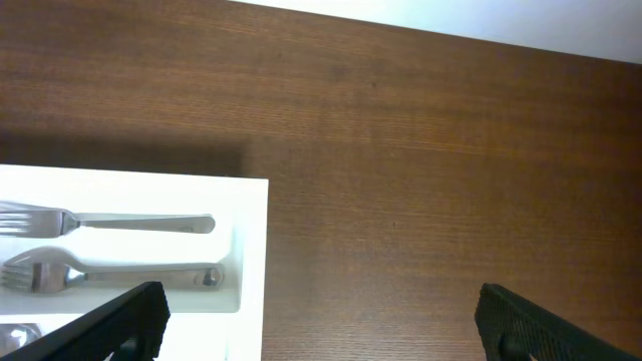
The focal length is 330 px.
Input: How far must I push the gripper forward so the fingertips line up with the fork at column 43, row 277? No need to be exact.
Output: 15 cm
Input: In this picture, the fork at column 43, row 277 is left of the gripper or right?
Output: Left
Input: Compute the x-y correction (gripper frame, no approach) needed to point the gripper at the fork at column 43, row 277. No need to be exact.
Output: 25 cm to the left; 13 cm down
